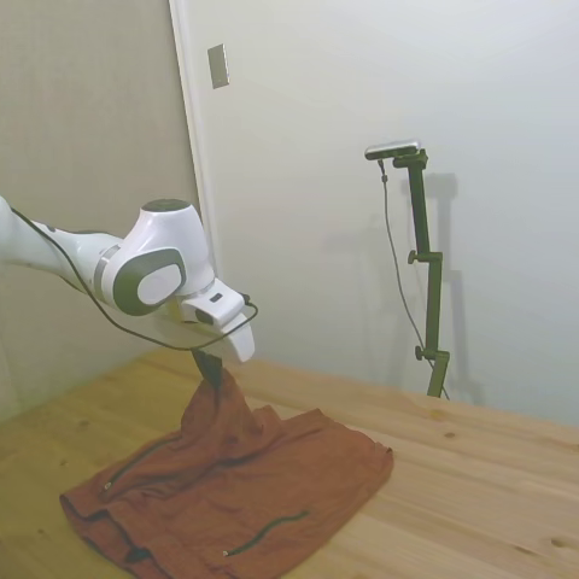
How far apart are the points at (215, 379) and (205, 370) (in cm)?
2.2
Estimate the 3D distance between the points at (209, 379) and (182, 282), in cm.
24.0
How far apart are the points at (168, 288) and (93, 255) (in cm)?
11.5
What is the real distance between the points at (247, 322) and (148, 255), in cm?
19.1
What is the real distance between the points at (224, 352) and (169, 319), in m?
0.123
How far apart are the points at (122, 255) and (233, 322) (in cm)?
19.3
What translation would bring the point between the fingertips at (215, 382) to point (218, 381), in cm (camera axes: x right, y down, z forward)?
0.7, -0.4, -0.8
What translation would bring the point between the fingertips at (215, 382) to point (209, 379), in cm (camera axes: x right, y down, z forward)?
-1.0, -0.9, -1.5
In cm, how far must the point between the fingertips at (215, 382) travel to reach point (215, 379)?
2.4
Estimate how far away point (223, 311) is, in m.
0.693
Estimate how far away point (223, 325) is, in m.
0.703
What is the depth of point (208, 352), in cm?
78.9
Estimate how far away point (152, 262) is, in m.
0.621
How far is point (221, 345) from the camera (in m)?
0.740
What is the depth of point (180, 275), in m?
0.655
